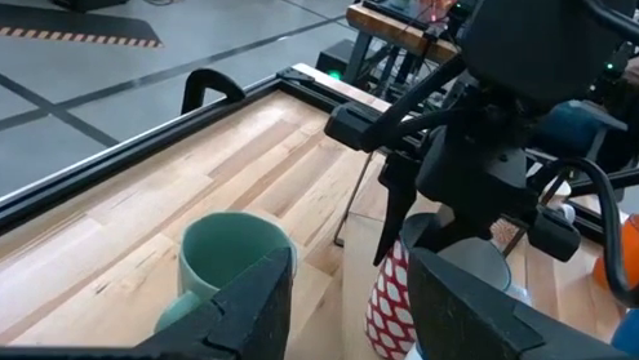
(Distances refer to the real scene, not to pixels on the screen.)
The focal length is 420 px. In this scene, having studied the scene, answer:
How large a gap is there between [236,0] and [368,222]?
4665mm

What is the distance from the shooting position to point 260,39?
3822 millimetres

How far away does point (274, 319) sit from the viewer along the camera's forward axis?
7.7 cm

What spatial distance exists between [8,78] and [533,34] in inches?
104.65

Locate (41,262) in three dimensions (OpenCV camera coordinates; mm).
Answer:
(-246, 73, 364)

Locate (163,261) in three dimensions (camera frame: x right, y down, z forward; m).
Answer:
(-0.153, 0.080, 0.406)

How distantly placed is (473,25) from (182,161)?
17.06 inches

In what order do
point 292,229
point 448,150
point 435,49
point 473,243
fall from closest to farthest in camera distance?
point 448,150 → point 473,243 → point 292,229 → point 435,49

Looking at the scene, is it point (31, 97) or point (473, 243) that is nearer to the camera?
point (473, 243)

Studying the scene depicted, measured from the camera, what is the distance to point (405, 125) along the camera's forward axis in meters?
0.273

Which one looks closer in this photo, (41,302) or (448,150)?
(448,150)

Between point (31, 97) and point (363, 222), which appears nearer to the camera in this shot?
point (363, 222)

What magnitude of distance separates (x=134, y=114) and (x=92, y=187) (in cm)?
197.4

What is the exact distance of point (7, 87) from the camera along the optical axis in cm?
209.6

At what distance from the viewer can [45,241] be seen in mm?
383

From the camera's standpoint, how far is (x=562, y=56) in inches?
7.16

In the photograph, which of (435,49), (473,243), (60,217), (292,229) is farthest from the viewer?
(435,49)

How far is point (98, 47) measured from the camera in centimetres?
277.8

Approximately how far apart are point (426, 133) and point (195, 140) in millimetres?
391

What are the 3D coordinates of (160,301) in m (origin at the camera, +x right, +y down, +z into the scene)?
(-0.142, 0.109, 0.369)

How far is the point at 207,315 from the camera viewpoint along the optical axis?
67 mm

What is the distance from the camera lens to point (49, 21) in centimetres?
284.4

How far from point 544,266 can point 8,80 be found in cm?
255.0
